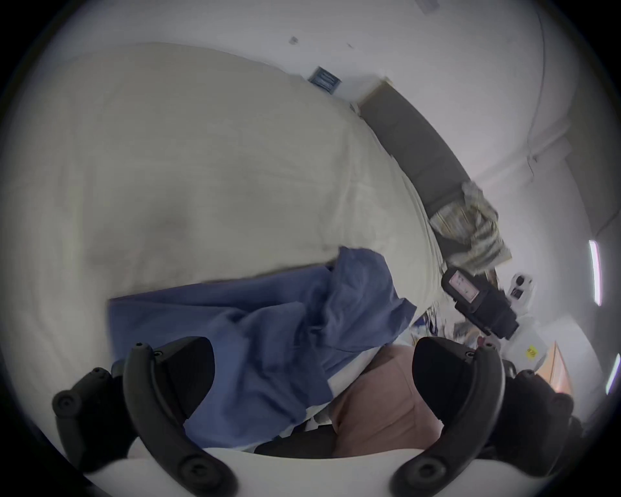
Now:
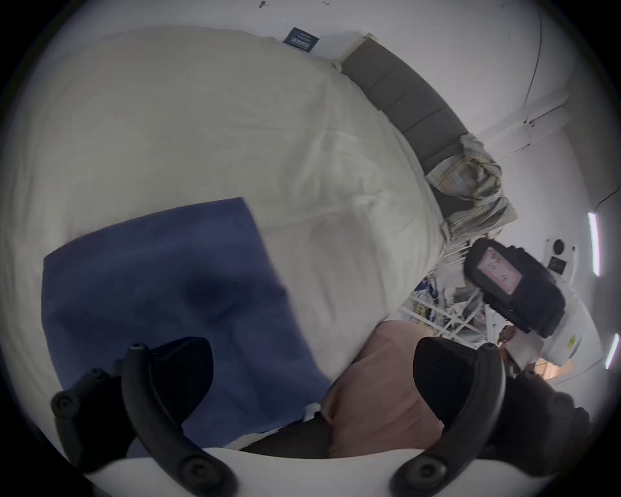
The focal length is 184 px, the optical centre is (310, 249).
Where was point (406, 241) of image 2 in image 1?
[408, 280]
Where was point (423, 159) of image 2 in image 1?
[428, 204]
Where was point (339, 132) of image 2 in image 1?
[358, 183]
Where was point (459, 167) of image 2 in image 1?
[459, 213]
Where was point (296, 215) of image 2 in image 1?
[328, 257]
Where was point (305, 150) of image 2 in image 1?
[334, 202]
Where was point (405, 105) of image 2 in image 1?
[415, 153]
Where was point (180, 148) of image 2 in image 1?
[243, 192]
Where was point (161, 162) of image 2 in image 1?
[229, 202]
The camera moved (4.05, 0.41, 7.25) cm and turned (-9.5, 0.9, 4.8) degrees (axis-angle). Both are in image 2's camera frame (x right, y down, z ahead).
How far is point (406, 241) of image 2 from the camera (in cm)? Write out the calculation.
Match in image 1: (408, 280)
Lens distortion: too large to triangulate
Estimated depth ≈ 39.9 cm
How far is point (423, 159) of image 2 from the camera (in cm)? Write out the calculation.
Match in image 1: (428, 204)
Lens distortion: too large to triangulate
Estimated depth ≈ 60.1 cm
